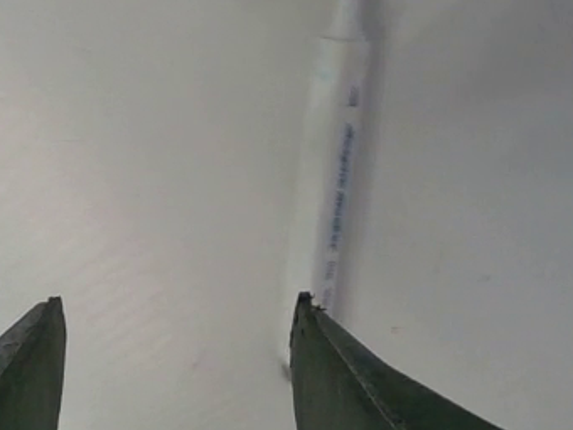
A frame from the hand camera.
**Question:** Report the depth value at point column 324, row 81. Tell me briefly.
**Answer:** The camera sees point column 324, row 81 at a depth of 18.2 cm.

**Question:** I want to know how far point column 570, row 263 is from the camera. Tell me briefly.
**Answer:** The camera sees point column 570, row 263 at a depth of 19.2 cm.

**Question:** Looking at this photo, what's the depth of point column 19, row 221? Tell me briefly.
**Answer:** Point column 19, row 221 sits 20.6 cm from the camera.

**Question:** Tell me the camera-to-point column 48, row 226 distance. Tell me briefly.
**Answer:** The estimated depth of point column 48, row 226 from the camera is 20.6 cm.

